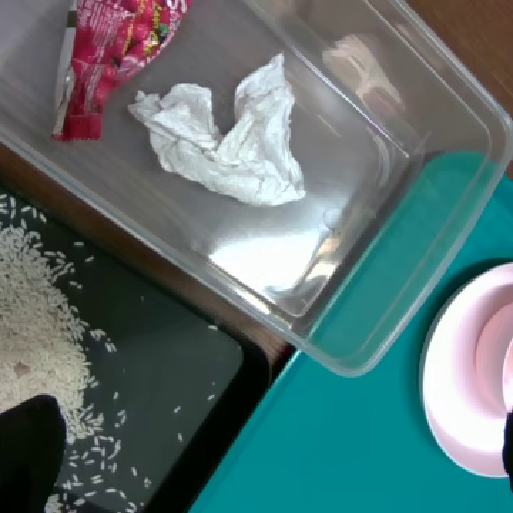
Need to know: does aligning with the rice at (10, 328) require a leftward move of the jaws? Yes or no? -> yes
Align with the red wrapper at (121, 30): left or right? Use a full sentence. -> Relative to my fingers, the red wrapper at (121, 30) is on my left.
Which way must you shift to be aligned with the teal tray at (334, 451): left or right? Use a full sentence. -> The teal tray at (334, 451) is positioned to the gripper's right.
Is the pink bowl at (508, 391) at a distance of less than 0.2 m from the tips of the gripper fingers? Yes or no? -> no
Is the teal tray at (334, 451) beyond where the jaws end up after a 0.47 m advance along their pointing direction? Yes or no? -> no
Tell me whether the jaws would still fall short of the red wrapper at (121, 30) once pushed 0.15 m along their axis. Yes or no? -> yes
Report the depth value at the rice at (10, 328). Use a full sentence. -> The depth of the rice at (10, 328) is 0.293 m.
In the gripper's own coordinates, how far up or down is the red wrapper at (121, 30) from its approach axis? Use a full sentence. -> According to the wrist camera, the red wrapper at (121, 30) sits relative to the claw's center line at 0.073 m up.
